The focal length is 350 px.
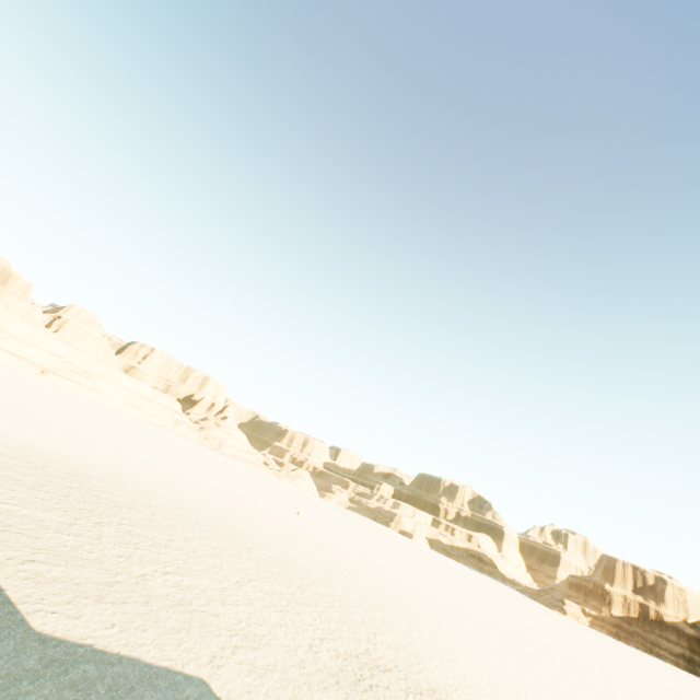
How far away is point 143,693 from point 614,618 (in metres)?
95.8

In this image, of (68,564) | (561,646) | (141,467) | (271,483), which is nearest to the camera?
(68,564)

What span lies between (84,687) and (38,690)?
0.64 metres

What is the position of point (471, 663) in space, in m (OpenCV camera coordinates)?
(5.37, 13.79, 15.41)

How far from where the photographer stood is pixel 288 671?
8492mm

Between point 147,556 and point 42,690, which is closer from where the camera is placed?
point 42,690

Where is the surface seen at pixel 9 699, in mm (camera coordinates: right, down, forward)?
(-4692, 4813, 4820)

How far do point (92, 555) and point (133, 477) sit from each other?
43.9ft

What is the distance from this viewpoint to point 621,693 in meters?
23.2

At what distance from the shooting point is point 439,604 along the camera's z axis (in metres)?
25.3

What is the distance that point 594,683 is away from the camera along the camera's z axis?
22703 millimetres

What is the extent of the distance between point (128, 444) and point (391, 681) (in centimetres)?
3341

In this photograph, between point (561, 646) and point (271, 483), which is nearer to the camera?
point (561, 646)

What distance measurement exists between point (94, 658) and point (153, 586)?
3.64 metres

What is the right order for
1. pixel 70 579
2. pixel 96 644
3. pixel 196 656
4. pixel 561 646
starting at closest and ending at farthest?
pixel 96 644, pixel 196 656, pixel 70 579, pixel 561 646

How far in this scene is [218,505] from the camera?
80.5 ft

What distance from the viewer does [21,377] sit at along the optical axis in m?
52.7

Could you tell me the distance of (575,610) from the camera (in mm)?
70125

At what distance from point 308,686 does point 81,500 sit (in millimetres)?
11062

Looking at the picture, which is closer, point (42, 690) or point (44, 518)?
point (42, 690)

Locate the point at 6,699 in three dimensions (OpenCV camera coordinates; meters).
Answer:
(-4.72, 4.79, 4.80)

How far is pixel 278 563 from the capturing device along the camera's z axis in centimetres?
1712

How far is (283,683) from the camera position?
313 inches
